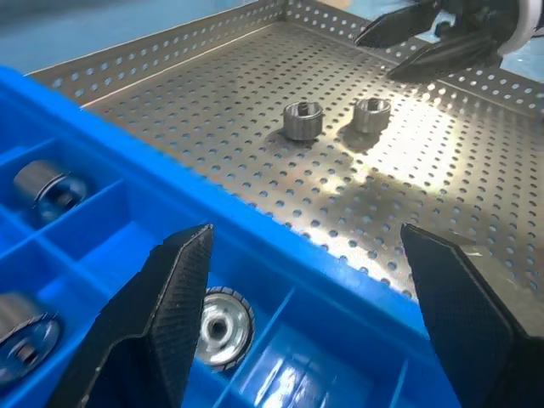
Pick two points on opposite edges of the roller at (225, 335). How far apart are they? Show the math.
Physical size: about 3.4 cm
Edge pixels: (220, 370), (233, 290)
Size in the image = sqrt((233 - 220)^2 + (370 - 290)^2) = 81 px
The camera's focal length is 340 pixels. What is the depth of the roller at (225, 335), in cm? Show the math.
Depth = focal length * physical size / size in the image = 340 * 3.4 / 81 = 14.3 cm
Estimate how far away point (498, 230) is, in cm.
27.0
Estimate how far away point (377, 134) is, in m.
0.340
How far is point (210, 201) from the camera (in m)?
0.159
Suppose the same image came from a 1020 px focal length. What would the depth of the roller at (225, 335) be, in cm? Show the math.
Depth = focal length * physical size / size in the image = 1020 * 3.4 / 81 = 42.8 cm
